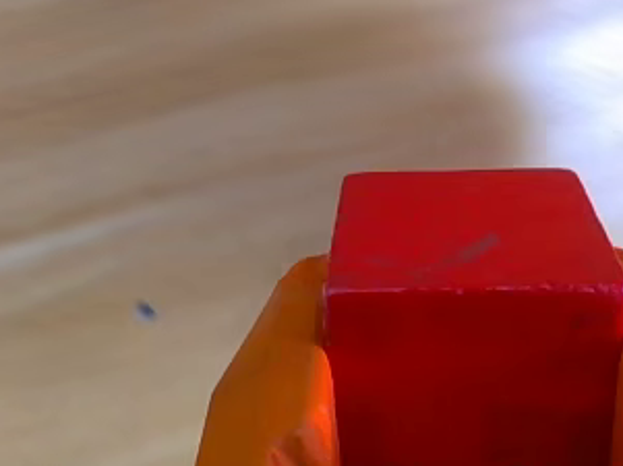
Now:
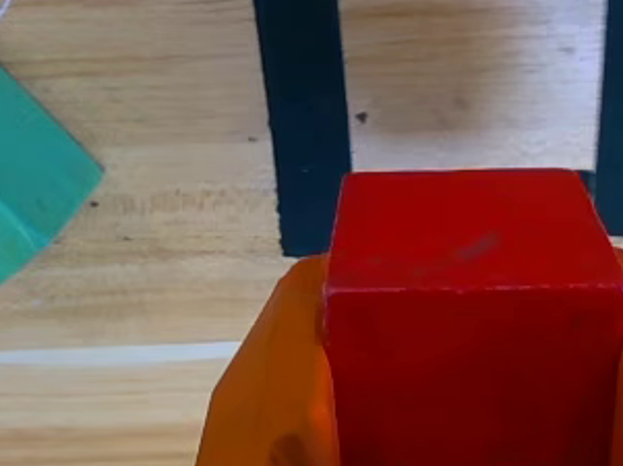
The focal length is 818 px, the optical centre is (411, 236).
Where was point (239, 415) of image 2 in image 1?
on the gripper
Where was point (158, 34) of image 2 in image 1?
out of view
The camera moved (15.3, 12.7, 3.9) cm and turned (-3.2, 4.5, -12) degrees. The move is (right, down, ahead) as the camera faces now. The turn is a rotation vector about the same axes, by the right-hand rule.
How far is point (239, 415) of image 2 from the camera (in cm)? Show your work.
In image 1: it moves with the camera, so can't triangulate
Depth by eye ≈ 10.1 cm
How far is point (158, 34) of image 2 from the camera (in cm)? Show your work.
In image 1: out of view, so can't triangulate
Depth by eye ≈ 19.1 cm
